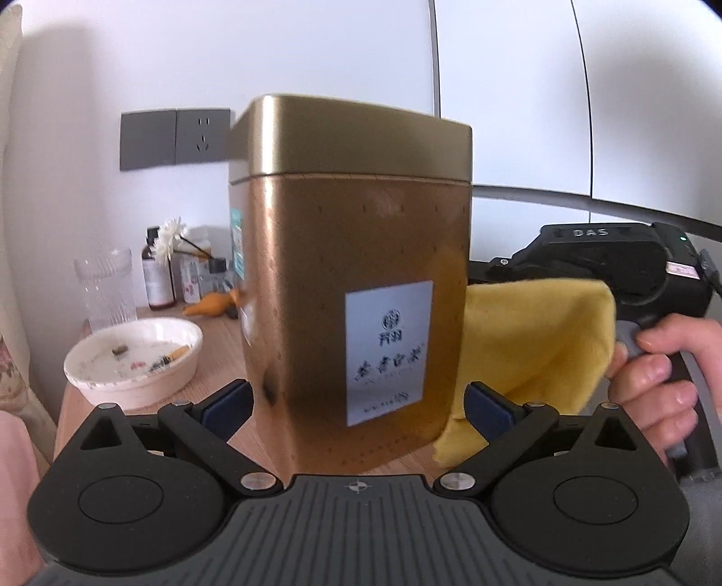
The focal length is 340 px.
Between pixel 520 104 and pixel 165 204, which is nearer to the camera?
pixel 165 204

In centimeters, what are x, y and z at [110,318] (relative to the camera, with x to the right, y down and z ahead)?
(-31.7, 2.5, 34.6)

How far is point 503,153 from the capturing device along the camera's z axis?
616 millimetres

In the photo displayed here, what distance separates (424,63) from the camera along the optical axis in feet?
2.105

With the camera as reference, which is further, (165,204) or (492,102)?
(492,102)

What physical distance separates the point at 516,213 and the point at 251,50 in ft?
1.942

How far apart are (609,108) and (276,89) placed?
23.26 inches

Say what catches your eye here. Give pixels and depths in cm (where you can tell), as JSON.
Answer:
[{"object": "grey socket", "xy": [181, 138], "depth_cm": 42.7}, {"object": "flower", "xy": [168, 249], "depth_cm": 43.3}, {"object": "clear glass", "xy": [106, 289]}, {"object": "white dish", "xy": [136, 356]}, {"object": "gold tea tin", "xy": [357, 289]}, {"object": "wooden table", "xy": [226, 347]}]

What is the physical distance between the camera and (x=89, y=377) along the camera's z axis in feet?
0.661

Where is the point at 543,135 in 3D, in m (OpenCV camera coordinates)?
(0.350, -0.316, 0.530)

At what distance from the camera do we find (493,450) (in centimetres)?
7.0

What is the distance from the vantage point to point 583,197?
503 millimetres

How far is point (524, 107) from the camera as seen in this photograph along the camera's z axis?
0.546 meters

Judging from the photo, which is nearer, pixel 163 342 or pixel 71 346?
pixel 163 342

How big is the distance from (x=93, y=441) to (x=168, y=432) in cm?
2.3

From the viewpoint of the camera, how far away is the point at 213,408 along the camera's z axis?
0.324 feet

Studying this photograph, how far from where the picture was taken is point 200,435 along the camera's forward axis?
0.246 ft

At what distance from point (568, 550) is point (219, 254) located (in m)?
0.552
